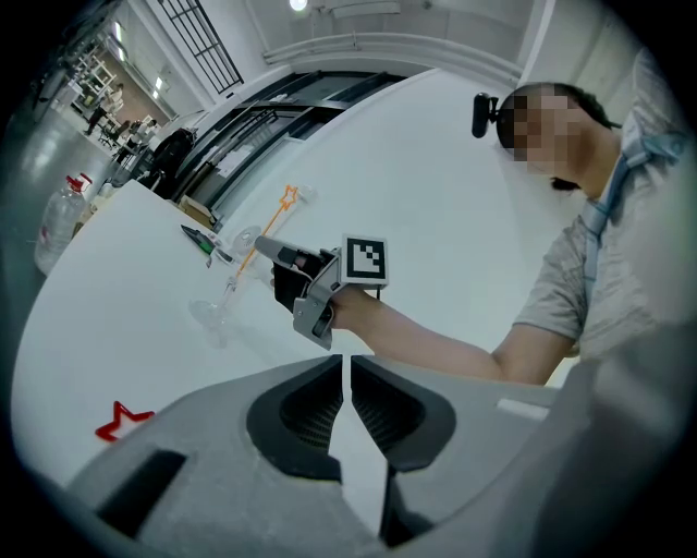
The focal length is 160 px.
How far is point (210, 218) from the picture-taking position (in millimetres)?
816

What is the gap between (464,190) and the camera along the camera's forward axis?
736mm

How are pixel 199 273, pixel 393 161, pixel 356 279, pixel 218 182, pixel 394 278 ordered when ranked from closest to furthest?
pixel 356 279 < pixel 199 273 < pixel 394 278 < pixel 393 161 < pixel 218 182

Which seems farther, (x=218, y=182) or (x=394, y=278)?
(x=218, y=182)

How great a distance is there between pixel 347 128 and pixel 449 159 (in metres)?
0.755

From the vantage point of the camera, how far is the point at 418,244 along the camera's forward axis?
70.3 centimetres

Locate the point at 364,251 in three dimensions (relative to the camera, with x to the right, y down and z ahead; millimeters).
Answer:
(20, -32, 207)

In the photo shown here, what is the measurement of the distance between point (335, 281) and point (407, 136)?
1.252m

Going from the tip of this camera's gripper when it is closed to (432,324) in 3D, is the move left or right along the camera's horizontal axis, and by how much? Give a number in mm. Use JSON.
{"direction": "right", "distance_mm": 334}

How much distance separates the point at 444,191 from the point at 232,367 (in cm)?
104.8

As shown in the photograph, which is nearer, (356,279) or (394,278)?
(356,279)

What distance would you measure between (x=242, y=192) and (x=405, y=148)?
1.583 m

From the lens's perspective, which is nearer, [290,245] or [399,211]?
[290,245]

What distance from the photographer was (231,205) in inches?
55.65

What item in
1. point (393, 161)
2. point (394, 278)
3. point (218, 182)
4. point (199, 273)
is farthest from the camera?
point (218, 182)

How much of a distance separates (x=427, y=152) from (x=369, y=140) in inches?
15.22

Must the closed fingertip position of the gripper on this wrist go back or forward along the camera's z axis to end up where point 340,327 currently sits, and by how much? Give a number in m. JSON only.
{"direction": "forward", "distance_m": 0.117}

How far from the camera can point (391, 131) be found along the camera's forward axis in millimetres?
918

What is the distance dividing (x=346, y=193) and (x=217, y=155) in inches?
91.87

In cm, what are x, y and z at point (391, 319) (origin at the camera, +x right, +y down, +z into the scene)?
(5.5, 5.7, 20.6)

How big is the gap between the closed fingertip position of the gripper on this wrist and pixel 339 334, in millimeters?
551

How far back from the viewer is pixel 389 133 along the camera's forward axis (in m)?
0.913

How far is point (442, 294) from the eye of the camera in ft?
2.085

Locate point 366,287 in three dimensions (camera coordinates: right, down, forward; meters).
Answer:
(0.024, 0.015, 0.218)

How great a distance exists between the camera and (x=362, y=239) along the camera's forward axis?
0.211 meters

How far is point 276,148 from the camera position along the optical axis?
1552 mm

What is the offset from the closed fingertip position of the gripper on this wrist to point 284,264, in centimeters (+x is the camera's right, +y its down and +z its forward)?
(-9.1, -6.9, 9.6)
